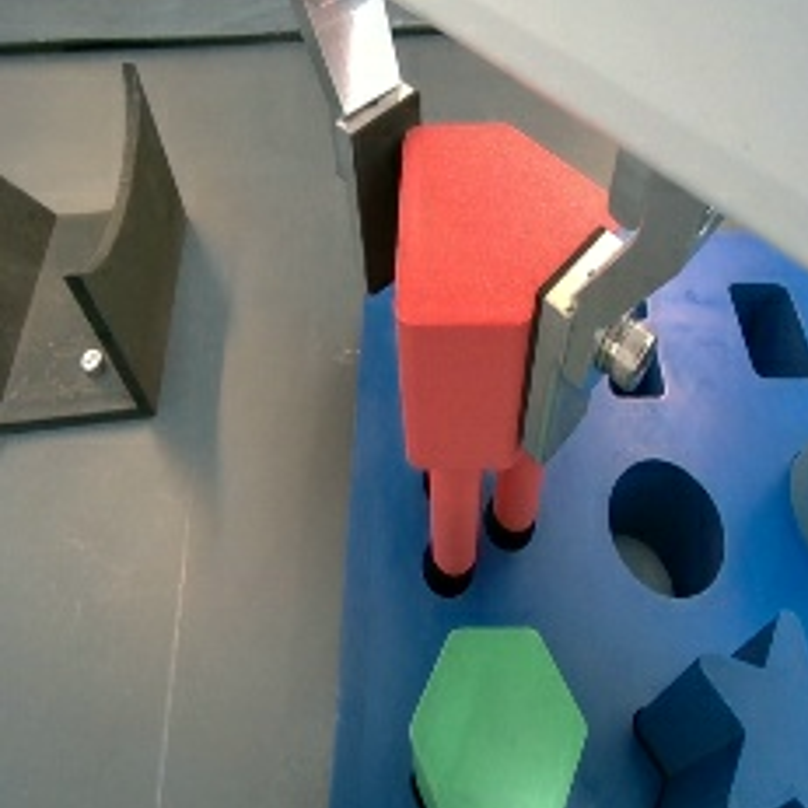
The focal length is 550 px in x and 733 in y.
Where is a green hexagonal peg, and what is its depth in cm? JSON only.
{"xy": [498, 736], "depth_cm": 12.4}
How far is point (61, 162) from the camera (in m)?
0.364
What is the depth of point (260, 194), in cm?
35.3
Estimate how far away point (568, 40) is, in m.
0.075
